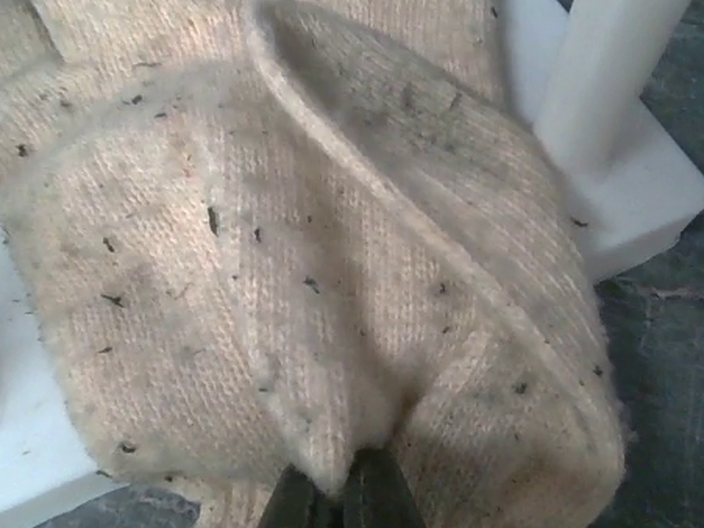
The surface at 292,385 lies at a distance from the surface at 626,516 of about 6.1 cm.
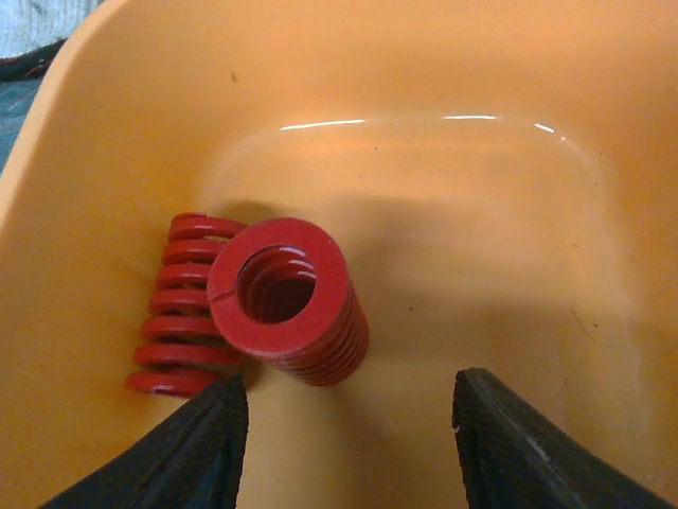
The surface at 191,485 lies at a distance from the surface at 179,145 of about 10.0 cm.
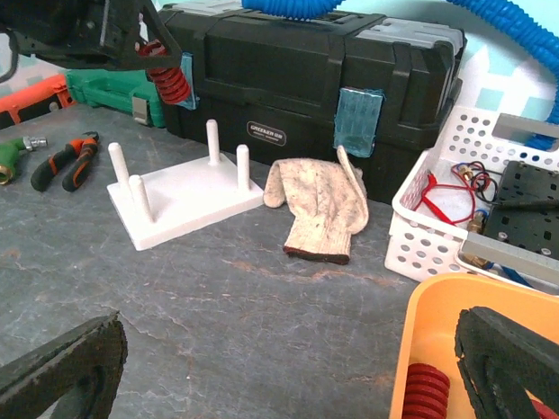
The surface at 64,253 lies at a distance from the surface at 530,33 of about 56.9 cm.
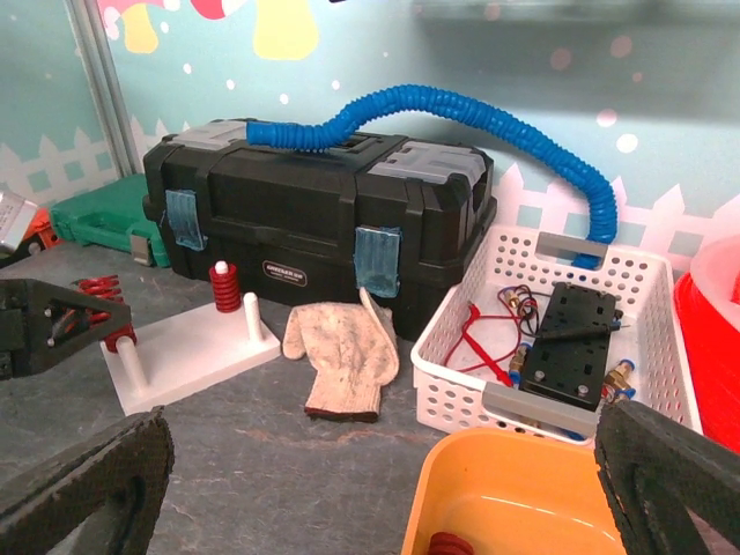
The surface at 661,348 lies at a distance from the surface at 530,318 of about 14.3 cm.
